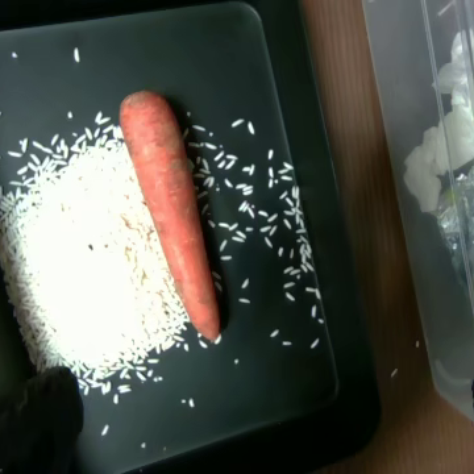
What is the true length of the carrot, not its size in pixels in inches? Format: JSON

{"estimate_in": 5.4}

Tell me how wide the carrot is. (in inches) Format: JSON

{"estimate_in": 0.9}

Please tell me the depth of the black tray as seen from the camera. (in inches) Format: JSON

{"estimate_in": 10.5}

